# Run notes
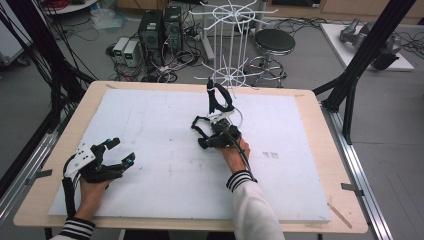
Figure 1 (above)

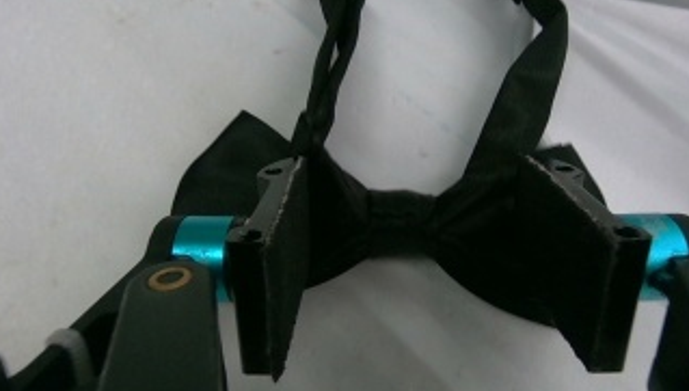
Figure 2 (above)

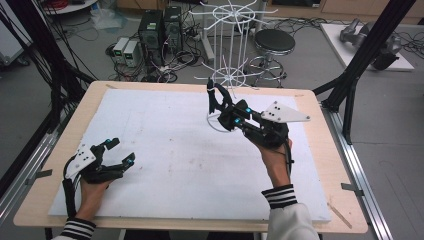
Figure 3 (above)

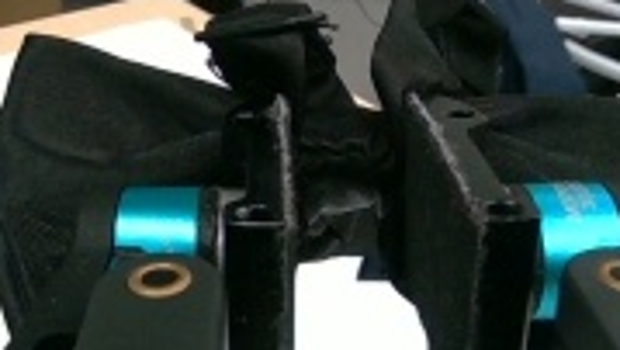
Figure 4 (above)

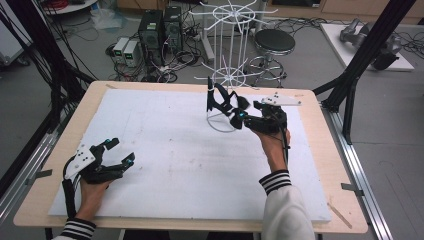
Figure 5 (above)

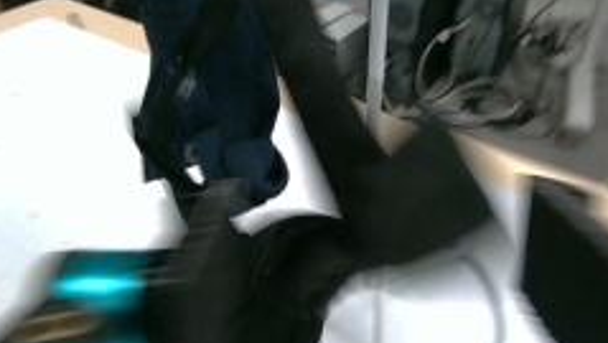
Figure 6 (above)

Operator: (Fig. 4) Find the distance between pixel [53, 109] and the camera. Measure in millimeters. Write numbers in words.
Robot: Ninety-three millimetres
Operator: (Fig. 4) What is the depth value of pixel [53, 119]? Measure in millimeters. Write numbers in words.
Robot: Ninety-two millimetres
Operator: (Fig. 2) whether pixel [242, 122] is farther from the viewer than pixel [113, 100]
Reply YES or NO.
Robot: NO
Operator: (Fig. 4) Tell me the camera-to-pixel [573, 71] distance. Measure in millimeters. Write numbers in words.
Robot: One hundred ninety-five millimetres
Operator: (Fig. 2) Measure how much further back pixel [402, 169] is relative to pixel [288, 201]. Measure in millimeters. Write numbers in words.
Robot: Forty-six millimetres
